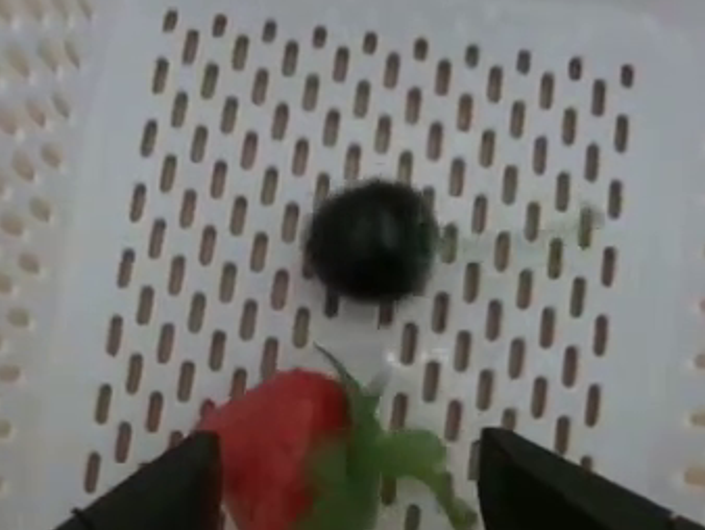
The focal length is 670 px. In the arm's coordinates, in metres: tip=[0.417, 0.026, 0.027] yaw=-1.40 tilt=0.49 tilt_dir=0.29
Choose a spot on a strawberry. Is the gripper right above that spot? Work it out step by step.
Strawberry: at (309, 453)
Going straight down, the gripper lands at: (343, 453)
Offset right in the picture ≈ -0.007 m
Offset up in the picture ≈ -0.001 m
Picture right, in the arm's axes = (cos(yaw), sin(yaw)) = (cos(-1.40), sin(-1.40)) = (0.170, -0.985)
Picture up, in the arm's axes = (-sin(yaw), cos(yaw)) = (0.985, 0.170)
Move = offset right × picture right + offset up × picture up = -0.007 × (0.170, -0.985) + (-0.001) × (0.985, 0.170) = (-0.002, 0.007) m
New position = tip + move = (0.417, 0.026) + (-0.002, 0.007) = (0.415, 0.033) m
Distance to move = √((-0.002)² + 0.007²) = 0.007 m
Lined up (within 0.02 m)? 0.007 < 0.02, so yes
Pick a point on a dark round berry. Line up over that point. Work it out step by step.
Dark round berry: at (370, 247)
Going straight down, the gripper lands at: (343, 453)
Offset right in the picture ≈ 0.005 m
Offset up in the picture ≈ 0.042 m
Picture right, in the arm's axes = (cos(yaw), sin(yaw)) = (cos(-1.40), sin(-1.40)) = (0.170, -0.985)
Picture up, in the arm's axes = (-sin(yaw), cos(yaw)) = (0.985, 0.170)
Move = offset right × picture right + offset up × picture up = 0.005 × (0.170, -0.985) + 0.042 × (0.985, 0.170) = (0.042, 0.002) m
New position = tip + move = (0.417, 0.026) + (0.042, 0.002) = (0.459, 0.028) m
Distance to move = √(0.042² + 0.002²) = 0.042 m
Already lined up (within 0.02 m)? 0.042 ≥ 0.02, so no
